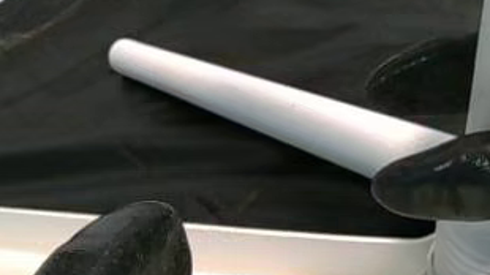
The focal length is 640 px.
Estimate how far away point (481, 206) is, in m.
0.190
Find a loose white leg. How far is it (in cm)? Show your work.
Pixel: (255, 101)
Edge pixels: (268, 136), (284, 85)
Apparent span = √((284 - 268)² + (136 - 85)²) = 53 px
Real span ≈ 3.0 cm
Distance = focal length × real span / apparent span = 640 × 3.0 / 53 = 36.2 cm
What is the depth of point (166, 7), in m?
0.499
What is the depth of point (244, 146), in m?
0.361
